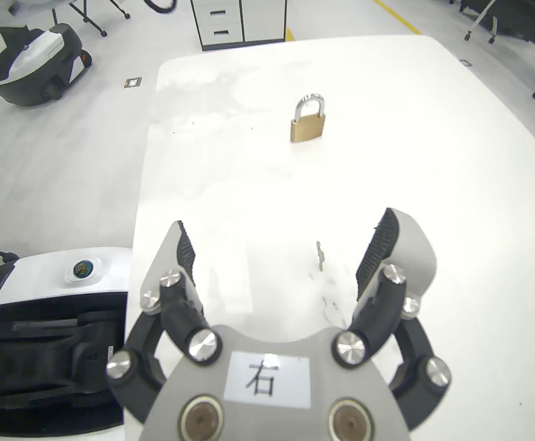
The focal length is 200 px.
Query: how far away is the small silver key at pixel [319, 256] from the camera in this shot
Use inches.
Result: approx. 7.9 in
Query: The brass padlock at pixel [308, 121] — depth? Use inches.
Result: approx. 9.8 in
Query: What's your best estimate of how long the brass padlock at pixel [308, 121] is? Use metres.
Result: approx. 0.059 m
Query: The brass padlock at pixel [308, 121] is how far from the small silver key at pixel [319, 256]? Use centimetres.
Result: approx. 16.6 cm
